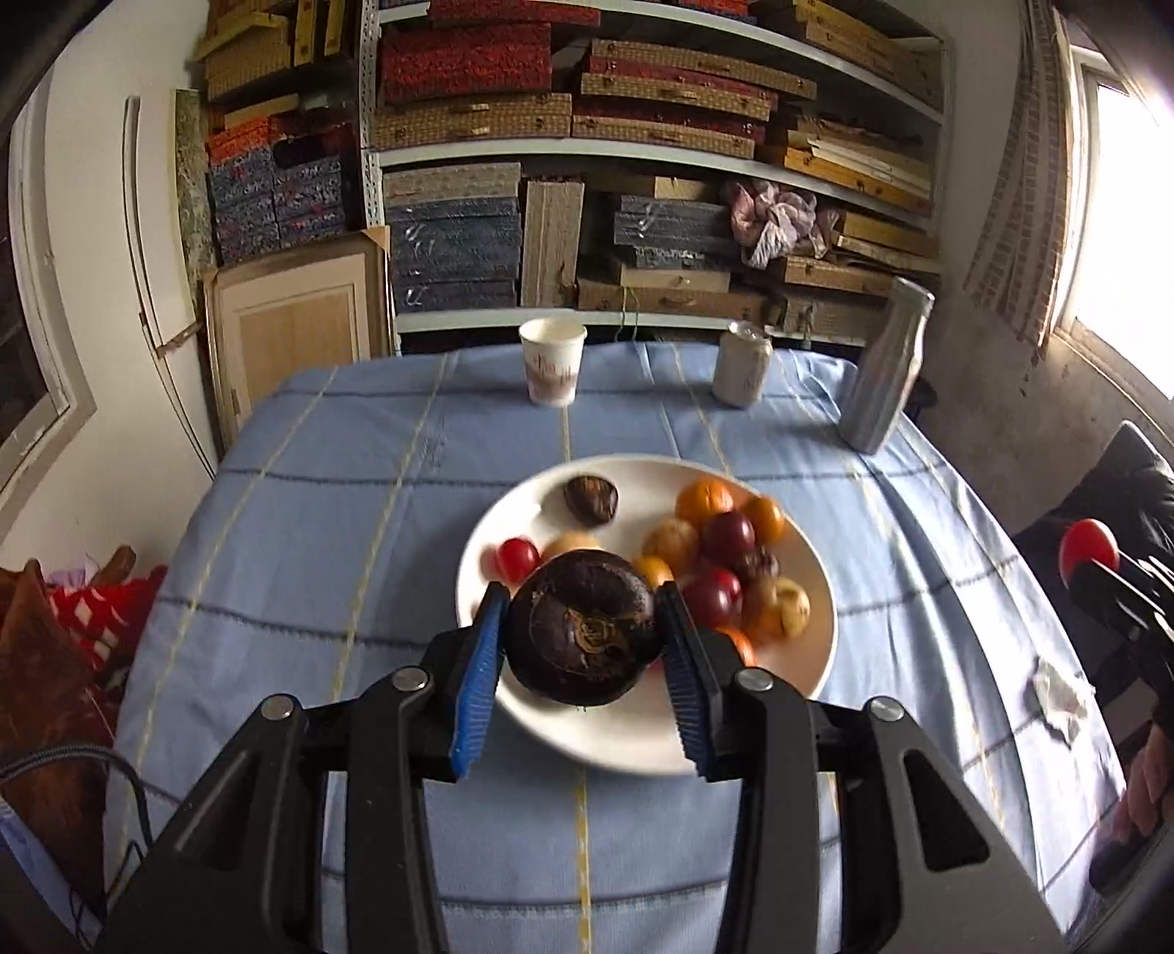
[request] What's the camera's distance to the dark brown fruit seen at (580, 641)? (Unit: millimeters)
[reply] 103
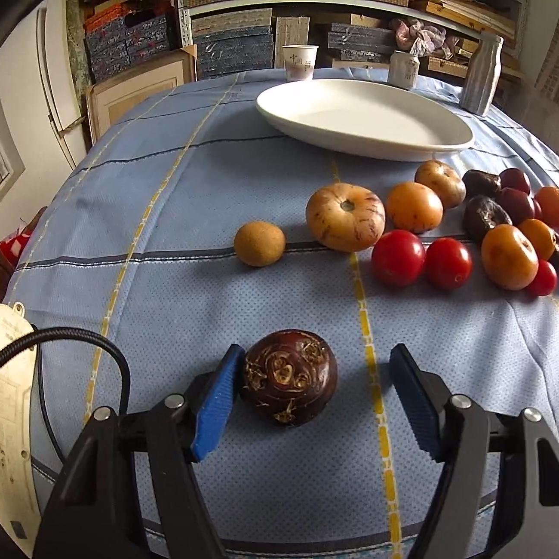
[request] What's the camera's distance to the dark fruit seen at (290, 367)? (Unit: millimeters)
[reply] 94
